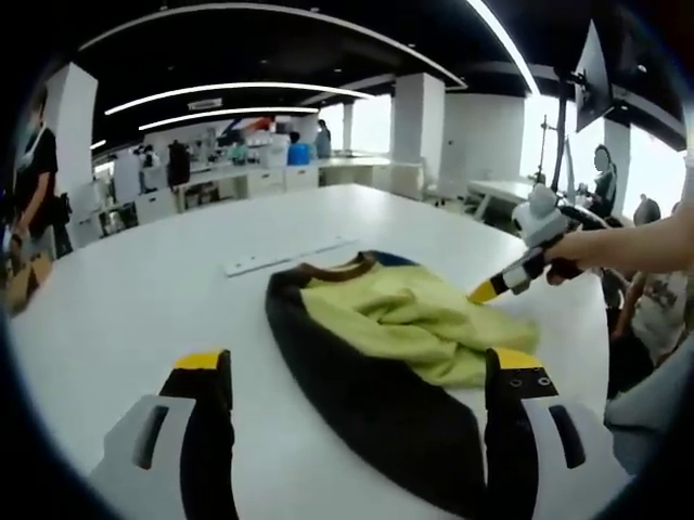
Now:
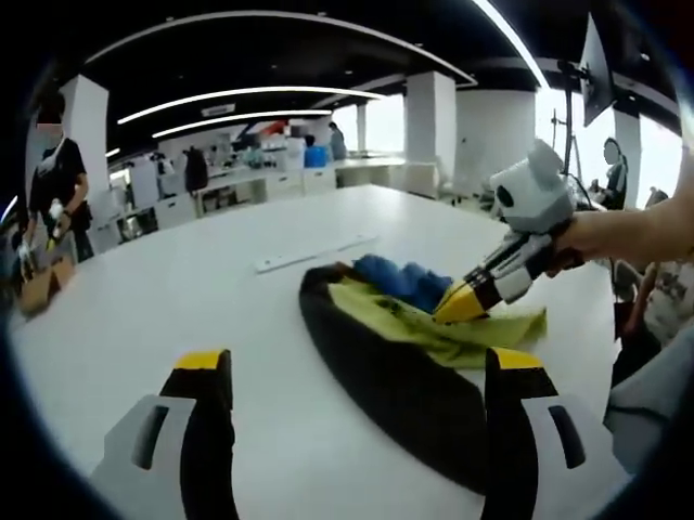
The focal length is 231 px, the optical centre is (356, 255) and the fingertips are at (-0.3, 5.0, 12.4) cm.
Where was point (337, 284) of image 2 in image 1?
[309, 289]
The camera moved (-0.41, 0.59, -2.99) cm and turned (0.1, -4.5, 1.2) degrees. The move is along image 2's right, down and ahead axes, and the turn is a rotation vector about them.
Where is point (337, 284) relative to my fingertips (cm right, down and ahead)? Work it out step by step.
In image 1: (309, 289)
Lens distortion: small
With the camera's turn undone = (309, 289) rotated by (-0.1, 4.5, -1.2) degrees = (328, 290)
Parallax in x = 328 - 337 = -9 px, too small to triangulate
Depth ≈ 33.6 cm
Right of the camera = (x - centre x) × depth / focal length = (337 - 356) × 33.6 / 231 = -2.8 cm
Down from the camera = (y - centre y) × depth / focal length = (284 - 255) × 33.6 / 231 = 4.2 cm
Offset = (right, down, depth) - fingertips = (-2.8, 4.2, 33.6) - (-0.3, 5.0, 12.4) = (-2.5, -0.8, 21.2) cm
Is that point where the fingertips would close? no
